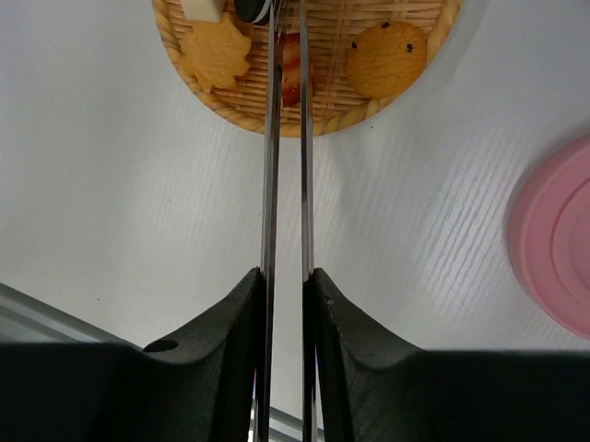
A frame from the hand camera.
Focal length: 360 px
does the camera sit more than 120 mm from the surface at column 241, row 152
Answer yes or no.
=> Yes
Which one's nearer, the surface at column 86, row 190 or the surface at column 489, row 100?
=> The surface at column 489, row 100
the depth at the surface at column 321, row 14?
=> 206 mm
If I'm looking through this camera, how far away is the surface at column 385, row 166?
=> 223 mm
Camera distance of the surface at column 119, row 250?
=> 288 mm
